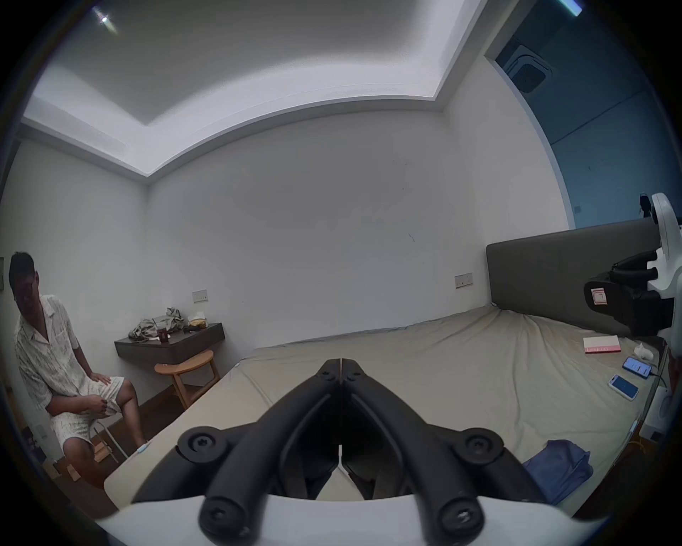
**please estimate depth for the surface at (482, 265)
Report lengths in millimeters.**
1434 mm

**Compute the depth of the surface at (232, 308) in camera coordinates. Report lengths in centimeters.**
148.0 cm

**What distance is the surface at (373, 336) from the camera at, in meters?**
1.370 m

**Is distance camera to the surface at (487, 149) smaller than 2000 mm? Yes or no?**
yes

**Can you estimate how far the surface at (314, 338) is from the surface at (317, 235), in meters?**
0.771 m

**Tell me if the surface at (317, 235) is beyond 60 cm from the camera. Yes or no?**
yes

